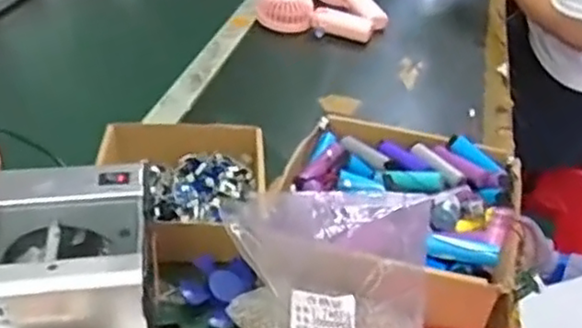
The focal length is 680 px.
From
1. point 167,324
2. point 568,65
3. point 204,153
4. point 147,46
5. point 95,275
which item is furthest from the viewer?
point 147,46

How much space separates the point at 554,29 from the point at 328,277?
0.64 meters

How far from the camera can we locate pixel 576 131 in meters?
1.14

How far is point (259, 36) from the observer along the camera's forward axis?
104.9cm

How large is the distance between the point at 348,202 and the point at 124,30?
120.8 centimetres

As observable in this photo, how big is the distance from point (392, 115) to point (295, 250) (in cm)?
48.4

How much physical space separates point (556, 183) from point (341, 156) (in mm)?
632

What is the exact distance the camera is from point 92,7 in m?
1.52

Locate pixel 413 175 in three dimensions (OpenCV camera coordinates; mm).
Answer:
(114, 11, 634)

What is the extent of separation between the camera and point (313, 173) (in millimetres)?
649

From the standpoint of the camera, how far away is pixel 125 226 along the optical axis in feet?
1.60

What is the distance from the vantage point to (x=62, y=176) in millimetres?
481

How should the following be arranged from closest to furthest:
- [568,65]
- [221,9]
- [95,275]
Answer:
1. [95,275]
2. [568,65]
3. [221,9]

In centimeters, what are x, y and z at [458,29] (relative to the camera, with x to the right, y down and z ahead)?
(26.2, -20.9, 106.2)

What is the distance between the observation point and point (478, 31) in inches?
41.08

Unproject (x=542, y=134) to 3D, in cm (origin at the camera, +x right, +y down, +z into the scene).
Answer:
(44.0, -5.2, 117.8)

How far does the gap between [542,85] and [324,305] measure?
77.6 centimetres

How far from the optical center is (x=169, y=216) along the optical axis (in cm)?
63.5

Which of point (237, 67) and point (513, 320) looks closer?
point (513, 320)

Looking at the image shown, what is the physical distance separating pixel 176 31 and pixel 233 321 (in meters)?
1.19

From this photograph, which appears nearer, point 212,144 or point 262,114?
point 212,144

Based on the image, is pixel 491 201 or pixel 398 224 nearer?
pixel 398 224

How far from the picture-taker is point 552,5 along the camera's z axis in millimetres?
978
